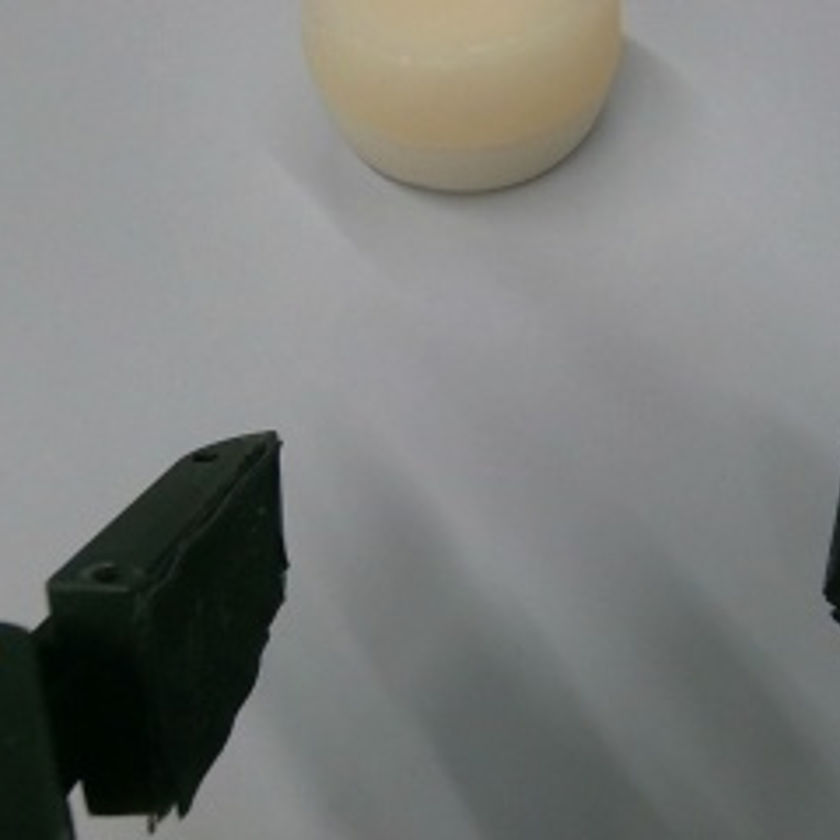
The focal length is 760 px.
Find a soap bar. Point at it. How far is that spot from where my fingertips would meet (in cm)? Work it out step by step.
Where the fingertips would meet: pixel (541, 478), depth ≈ 11.2 cm
Soap bar: pixel (463, 82), depth ≈ 14.0 cm
Forward = object depth - fingertip depth = 14.0 - 11.2 = 2.8 cm
Right of the fingertips ≈ -1.2 cm
Down from the fingertips ≈ -7.1 cm
Total distance = √(forward² + right² + down²) = √(2.8² + (-1.2)² + (-7.1)²) = 7.7 cm
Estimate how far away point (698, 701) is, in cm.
11.8
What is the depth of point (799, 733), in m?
0.115
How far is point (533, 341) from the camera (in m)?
0.148
